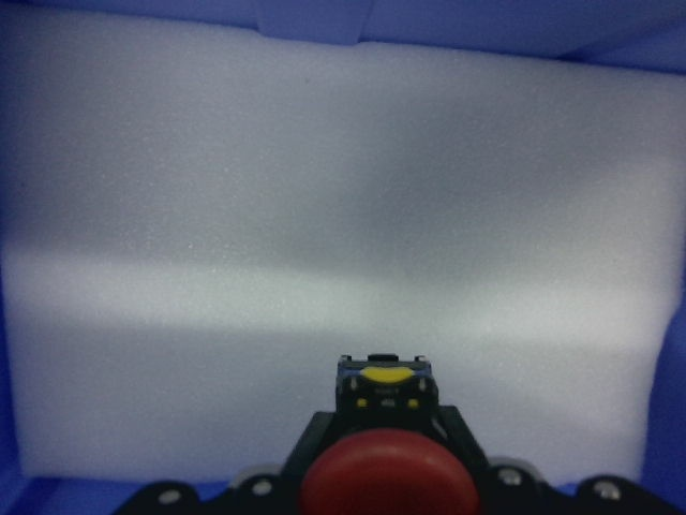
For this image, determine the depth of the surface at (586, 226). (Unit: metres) 0.194
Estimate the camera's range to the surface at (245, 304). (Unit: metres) 0.190
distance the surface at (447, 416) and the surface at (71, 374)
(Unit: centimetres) 14.1
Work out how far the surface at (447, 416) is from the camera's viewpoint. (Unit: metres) 0.146
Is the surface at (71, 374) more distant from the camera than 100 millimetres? yes
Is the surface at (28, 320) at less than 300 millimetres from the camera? yes
